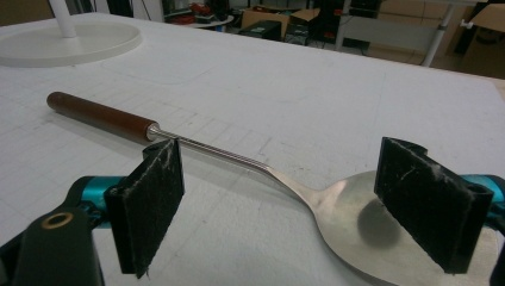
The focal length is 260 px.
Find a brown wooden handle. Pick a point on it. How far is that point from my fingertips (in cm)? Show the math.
Where the fingertips would meet: pixel (272, 157), depth ≈ 11.2 cm
Brown wooden handle: pixel (125, 124), depth ≈ 20.2 cm
Forward = object depth - fingertip depth = 20.2 - 11.2 = 9.0 cm
Right of the fingertips ≈ -10.8 cm
Down from the fingertips ≈ -2.1 cm
Straight-line distance = sqrt(forward^2 + right^2 + down^2) = sqrt(9.0^2 + (-10.8)^2 + (-2.1)^2) = 14.2 cm
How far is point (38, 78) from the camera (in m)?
0.305
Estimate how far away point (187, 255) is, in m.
0.133
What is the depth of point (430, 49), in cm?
155.7
